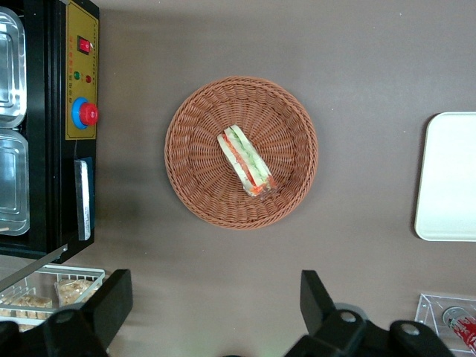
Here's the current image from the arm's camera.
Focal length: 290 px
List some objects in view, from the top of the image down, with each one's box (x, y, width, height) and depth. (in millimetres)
- black toaster oven: [0, 0, 100, 263], 461 mm
- round wicker basket: [165, 77, 153, 152], 574 mm
- white rectangular tray: [415, 112, 61, 130], 592 mm
- wrapped sandwich: [217, 125, 60, 72], 491 mm
- clear plastic container: [0, 129, 30, 107], 527 mm
- white wire basket: [0, 265, 106, 66], 587 mm
- packaged bread: [55, 279, 43, 27], 654 mm
- packaged bread: [12, 294, 40, 26], 594 mm
- clear acrylic bin: [415, 294, 61, 63], 641 mm

